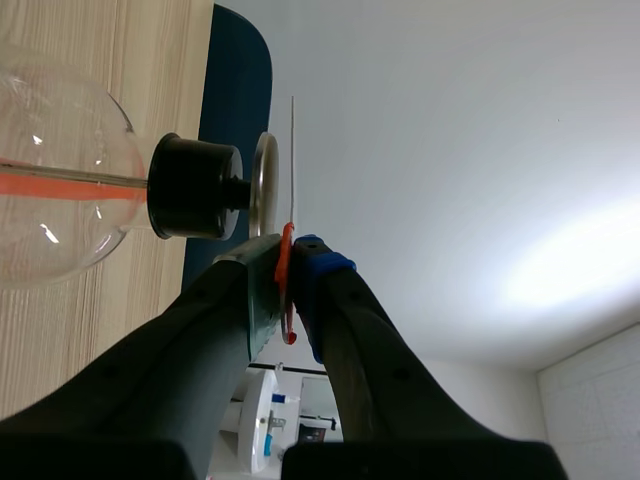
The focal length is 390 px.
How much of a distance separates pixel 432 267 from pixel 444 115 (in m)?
0.774

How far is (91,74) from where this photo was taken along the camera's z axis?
0.271 m

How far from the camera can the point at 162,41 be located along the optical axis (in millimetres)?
374

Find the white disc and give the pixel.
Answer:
(292,150)

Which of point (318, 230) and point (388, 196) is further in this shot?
point (318, 230)

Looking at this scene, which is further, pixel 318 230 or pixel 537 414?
pixel 537 414

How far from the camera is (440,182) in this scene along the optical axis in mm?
1239

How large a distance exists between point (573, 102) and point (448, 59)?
1.129ft

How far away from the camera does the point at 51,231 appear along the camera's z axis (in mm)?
127

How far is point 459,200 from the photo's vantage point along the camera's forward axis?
4.253 ft

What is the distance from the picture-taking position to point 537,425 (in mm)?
2381

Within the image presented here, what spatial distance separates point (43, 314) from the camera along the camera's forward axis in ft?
0.834

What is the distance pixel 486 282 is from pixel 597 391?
3.285ft

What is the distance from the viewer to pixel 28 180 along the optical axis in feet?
0.392

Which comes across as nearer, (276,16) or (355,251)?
(276,16)

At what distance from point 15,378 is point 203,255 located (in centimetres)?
32.4

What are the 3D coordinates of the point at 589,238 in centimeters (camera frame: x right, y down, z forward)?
(94.2, 0.3, 138.0)

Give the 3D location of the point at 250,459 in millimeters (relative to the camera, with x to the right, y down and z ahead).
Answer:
(-383, 1129, 1971)
